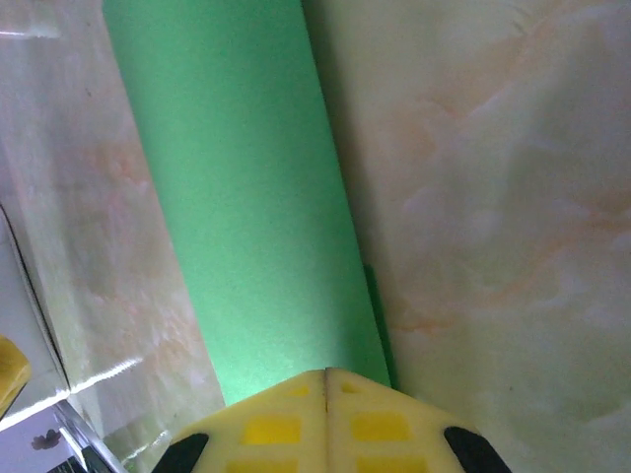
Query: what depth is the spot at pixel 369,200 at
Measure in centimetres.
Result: 8.7
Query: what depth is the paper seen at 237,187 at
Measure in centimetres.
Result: 11.6
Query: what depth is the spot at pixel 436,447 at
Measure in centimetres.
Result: 5.8
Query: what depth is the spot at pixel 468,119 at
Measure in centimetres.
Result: 6.8
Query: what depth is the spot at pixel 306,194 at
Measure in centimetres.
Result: 10.0
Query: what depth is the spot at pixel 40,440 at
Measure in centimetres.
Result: 62.7
